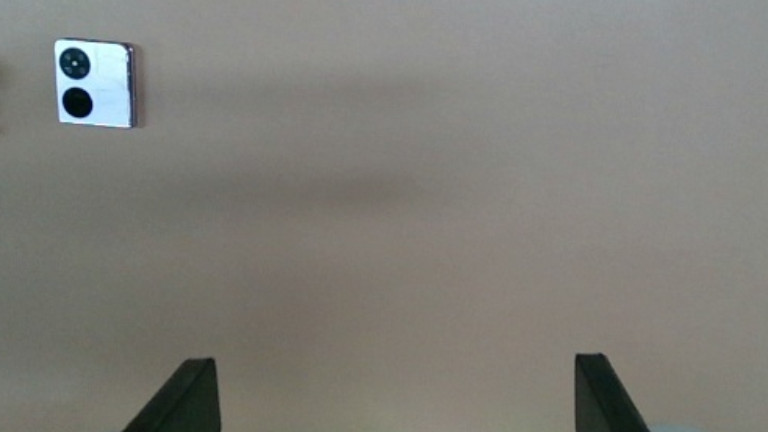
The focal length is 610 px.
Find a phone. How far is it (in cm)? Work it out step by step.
Pixel: (94, 71)
Edges: (95, 41), (95, 124)
Size in pixels = 124 - 41 = 83 px
Physical size ~ 8.4 cm
Depth = focal length * physical size / size in pixels = 610 * 8.4 / 83 = 61.7 cm
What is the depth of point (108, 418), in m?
0.716
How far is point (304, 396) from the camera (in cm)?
69.6
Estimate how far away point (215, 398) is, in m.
0.149
